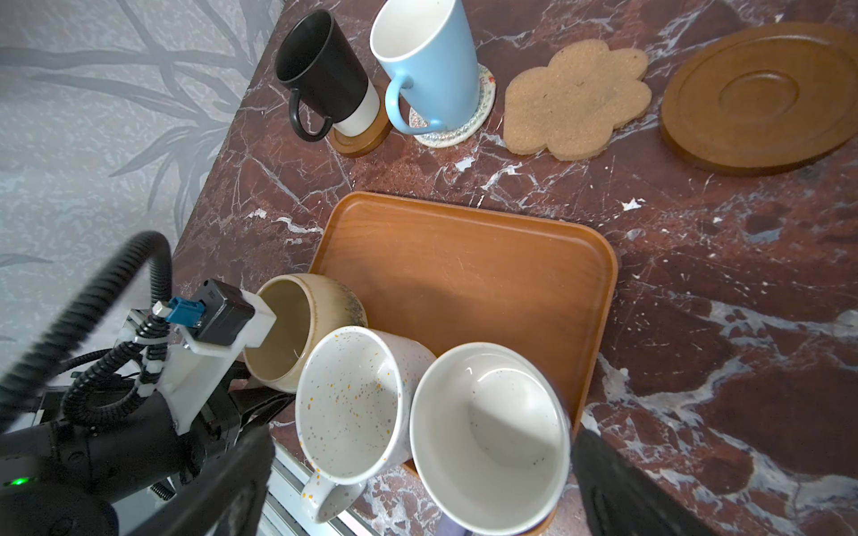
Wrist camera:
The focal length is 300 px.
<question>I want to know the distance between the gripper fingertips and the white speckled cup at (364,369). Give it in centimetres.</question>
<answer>approx 19.1 cm</answer>
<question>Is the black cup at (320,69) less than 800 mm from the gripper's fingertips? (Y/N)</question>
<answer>Y</answer>
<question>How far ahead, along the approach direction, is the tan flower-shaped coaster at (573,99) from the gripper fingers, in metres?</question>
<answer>About 0.252 m along the axis.</answer>
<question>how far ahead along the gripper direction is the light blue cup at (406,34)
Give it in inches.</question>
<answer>11.7 in or so.</answer>
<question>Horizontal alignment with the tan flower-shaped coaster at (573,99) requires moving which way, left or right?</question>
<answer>From what I can see, right.</answer>
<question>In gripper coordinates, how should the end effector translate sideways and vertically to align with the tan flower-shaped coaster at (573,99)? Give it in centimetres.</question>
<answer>It's 14.8 cm to the right and 9.4 cm up.</answer>
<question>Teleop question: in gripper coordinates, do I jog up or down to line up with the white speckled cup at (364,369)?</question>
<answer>For pointing at the white speckled cup at (364,369), the required vertical shift in the gripper's frame is down.</answer>
